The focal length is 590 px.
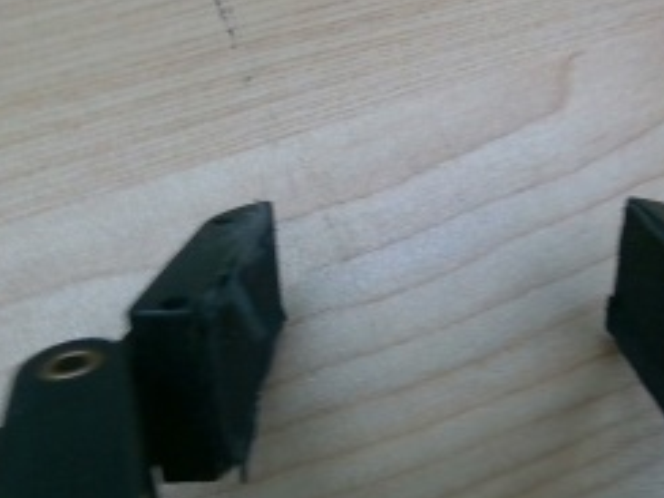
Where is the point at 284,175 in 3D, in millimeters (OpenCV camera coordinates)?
(-10, -16, 129)

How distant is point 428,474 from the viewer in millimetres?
101

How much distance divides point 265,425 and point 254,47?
0.287 ft

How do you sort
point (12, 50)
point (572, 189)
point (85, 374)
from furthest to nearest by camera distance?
point (12, 50) > point (572, 189) > point (85, 374)

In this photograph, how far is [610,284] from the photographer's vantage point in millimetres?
114

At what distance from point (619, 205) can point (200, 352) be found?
0.095 m

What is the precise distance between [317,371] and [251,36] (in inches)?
3.26

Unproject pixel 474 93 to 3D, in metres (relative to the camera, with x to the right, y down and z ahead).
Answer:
(0.034, -0.036, 0.136)

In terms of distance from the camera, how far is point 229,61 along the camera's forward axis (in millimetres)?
143

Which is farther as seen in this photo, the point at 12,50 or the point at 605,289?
the point at 12,50

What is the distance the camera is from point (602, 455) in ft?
0.329

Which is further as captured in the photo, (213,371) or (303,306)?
(303,306)

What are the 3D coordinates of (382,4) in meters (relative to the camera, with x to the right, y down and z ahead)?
(0.013, -0.061, 0.148)

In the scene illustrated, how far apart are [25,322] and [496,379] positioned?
0.089 m

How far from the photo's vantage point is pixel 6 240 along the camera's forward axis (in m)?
0.126

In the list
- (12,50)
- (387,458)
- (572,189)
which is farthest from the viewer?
(12,50)

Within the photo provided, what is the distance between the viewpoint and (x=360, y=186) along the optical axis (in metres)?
0.127

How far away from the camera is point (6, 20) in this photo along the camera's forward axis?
0.491 ft

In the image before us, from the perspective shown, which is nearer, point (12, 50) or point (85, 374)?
point (85, 374)

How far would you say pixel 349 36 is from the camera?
0.144 meters

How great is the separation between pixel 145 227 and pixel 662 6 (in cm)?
13.9

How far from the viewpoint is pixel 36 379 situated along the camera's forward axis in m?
0.070

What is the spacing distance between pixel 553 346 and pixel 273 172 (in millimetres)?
68
